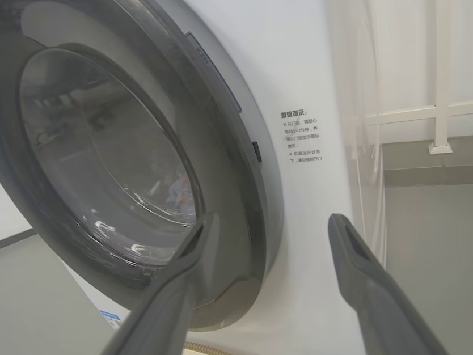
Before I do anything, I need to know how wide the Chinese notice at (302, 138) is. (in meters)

0.033 m.

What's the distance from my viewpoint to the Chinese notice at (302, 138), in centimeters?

23.9 cm.

